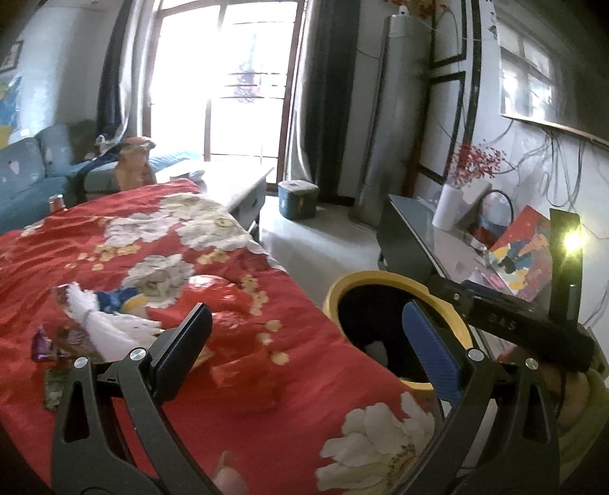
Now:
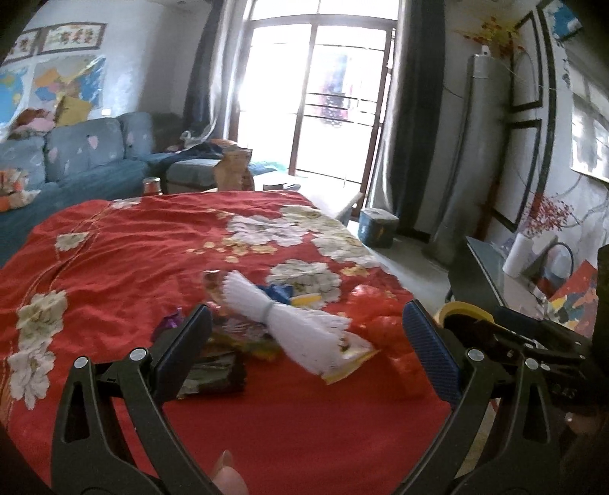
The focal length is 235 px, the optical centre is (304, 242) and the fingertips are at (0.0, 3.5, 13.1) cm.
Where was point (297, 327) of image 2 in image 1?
[101, 335]
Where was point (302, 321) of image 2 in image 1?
[105, 329]
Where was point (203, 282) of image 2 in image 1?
[55, 298]
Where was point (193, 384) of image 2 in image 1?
[55, 396]
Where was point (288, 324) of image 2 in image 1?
[96, 333]
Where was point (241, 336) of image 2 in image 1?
[80, 347]
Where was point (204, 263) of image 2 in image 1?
[73, 276]
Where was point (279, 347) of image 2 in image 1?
[101, 356]
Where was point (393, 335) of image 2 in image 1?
[215, 336]
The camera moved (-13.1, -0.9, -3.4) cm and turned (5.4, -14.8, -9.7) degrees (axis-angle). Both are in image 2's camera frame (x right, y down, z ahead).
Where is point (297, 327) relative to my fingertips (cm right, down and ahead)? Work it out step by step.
In image 1: (101, 335)
Lens distortion: too large to triangulate
Estimated depth ≈ 19.1 cm
Right of the camera ≈ -0.6 cm
Down from the camera ≈ 7.3 cm
Offset = (right, down, depth) - fingertips = (-0.6, 7.3, 19.1) - (0.0, 3.5, 13.1) = (-0.6, 3.8, 6.0) cm
Is that point where the fingertips would close? no
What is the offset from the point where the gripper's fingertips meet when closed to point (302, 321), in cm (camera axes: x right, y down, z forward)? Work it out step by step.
In image 1: (105, 329)
Lens distortion: too large to triangulate
Estimated depth ≈ 19.5 cm
Right of the camera ≈ -0.2 cm
Down from the camera ≈ 6.8 cm
Offset = (right, down, depth) - fingertips = (-0.2, 6.8, 19.5) - (0.0, 3.5, 13.1) = (-0.2, 3.3, 6.4) cm
Is that point where the fingertips would close? no
